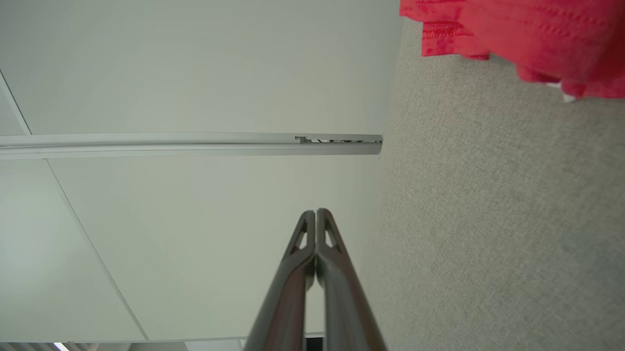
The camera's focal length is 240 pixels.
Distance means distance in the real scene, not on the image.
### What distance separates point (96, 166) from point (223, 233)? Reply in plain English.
Straight line: 284mm.

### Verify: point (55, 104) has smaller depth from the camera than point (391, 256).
No.

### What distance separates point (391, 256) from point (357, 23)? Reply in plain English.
Just about 383mm.

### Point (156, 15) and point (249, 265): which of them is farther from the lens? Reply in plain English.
Probably point (249, 265).

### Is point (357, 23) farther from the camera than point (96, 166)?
No.

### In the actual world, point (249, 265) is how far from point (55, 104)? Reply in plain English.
Just about 503mm.

